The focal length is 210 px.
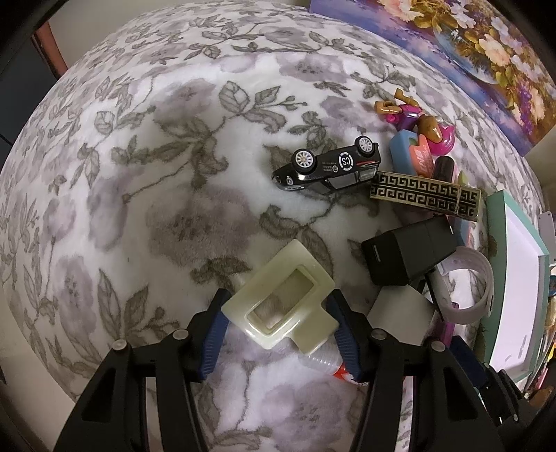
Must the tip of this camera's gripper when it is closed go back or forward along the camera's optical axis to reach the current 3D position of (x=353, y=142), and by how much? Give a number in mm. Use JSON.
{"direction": "forward", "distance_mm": 23}

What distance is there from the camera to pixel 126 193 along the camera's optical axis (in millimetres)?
130

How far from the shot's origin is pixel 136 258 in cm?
12.2

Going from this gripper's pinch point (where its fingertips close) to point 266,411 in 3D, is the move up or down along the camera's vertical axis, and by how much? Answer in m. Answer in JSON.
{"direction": "down", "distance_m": 0.080}

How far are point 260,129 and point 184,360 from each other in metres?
0.16

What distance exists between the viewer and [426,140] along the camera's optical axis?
0.14m

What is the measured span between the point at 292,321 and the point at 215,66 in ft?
0.75

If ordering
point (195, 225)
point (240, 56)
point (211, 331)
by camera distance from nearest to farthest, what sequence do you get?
point (211, 331), point (195, 225), point (240, 56)

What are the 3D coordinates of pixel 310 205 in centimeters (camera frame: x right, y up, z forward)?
(2.2, 2.2, 13.9)

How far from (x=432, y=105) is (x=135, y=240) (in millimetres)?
352

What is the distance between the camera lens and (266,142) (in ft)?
0.48

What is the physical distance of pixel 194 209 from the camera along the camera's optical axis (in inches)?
5.20

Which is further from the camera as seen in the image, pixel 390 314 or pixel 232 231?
pixel 232 231

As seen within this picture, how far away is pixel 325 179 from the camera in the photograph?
0.12 meters

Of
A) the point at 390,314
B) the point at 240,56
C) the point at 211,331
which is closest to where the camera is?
the point at 211,331

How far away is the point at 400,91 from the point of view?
14.3 centimetres

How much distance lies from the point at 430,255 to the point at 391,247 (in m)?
0.03

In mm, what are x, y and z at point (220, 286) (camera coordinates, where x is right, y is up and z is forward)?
(-34, -29, 124)

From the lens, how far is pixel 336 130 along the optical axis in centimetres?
15.4

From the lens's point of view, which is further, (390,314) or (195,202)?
(195,202)

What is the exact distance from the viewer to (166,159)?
138 mm

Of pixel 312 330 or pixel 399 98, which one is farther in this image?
pixel 399 98

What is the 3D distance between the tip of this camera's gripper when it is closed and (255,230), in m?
0.04

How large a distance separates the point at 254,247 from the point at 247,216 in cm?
2.0

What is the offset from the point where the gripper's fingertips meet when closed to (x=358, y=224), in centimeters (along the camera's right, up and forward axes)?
(5.6, 4.5, 0.9)

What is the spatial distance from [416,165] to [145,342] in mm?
235

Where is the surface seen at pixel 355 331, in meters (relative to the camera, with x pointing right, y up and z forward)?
(0.032, -0.038, 0.077)
